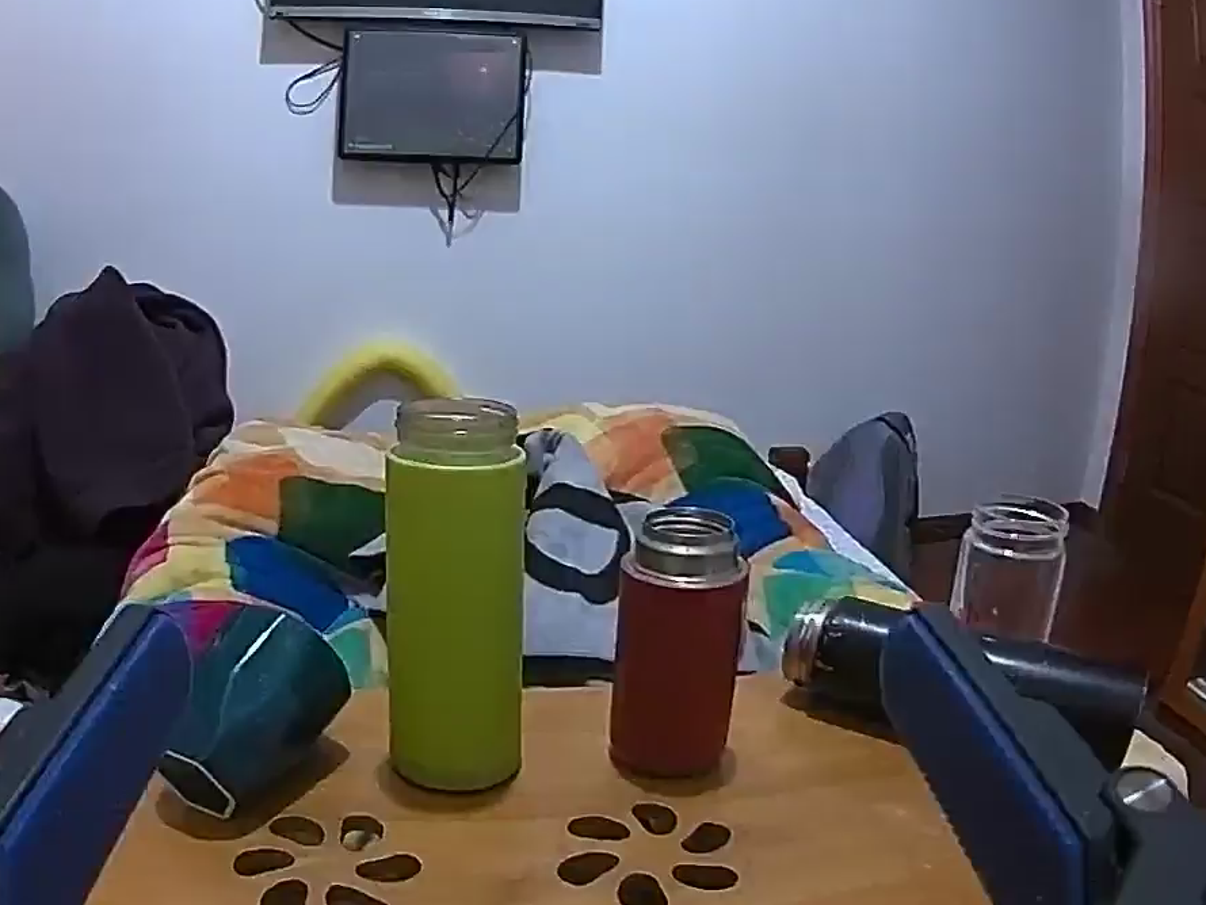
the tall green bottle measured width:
0.059 m
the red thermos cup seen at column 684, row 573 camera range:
0.364 m
